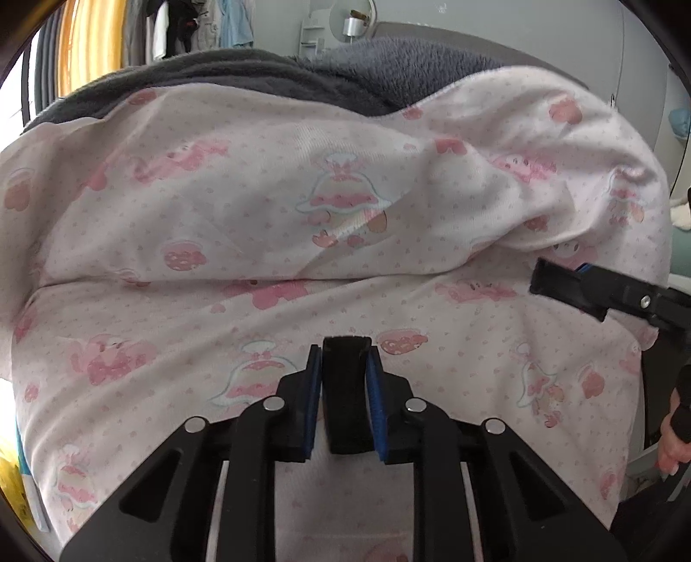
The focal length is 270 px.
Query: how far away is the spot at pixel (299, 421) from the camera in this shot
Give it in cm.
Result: 7.4
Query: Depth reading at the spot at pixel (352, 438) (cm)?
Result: 9.8
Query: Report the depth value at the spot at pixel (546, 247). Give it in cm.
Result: 18.2
